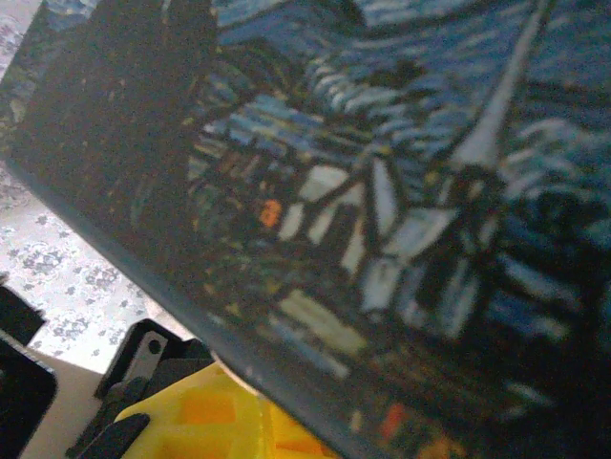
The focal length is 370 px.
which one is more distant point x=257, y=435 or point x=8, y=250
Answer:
point x=8, y=250
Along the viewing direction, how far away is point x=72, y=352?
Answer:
around 581 millimetres
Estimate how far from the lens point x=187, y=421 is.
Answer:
around 62 millimetres
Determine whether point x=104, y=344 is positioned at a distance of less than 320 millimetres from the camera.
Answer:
no
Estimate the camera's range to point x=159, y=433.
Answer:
around 58 millimetres
